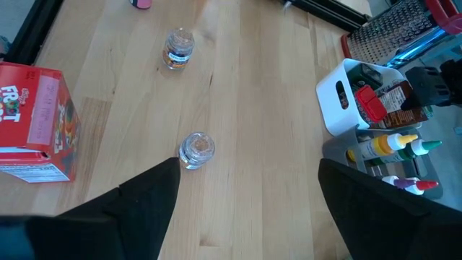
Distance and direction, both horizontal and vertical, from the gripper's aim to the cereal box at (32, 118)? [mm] left 151 and up 4
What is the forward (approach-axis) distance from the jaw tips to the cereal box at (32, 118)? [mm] 62
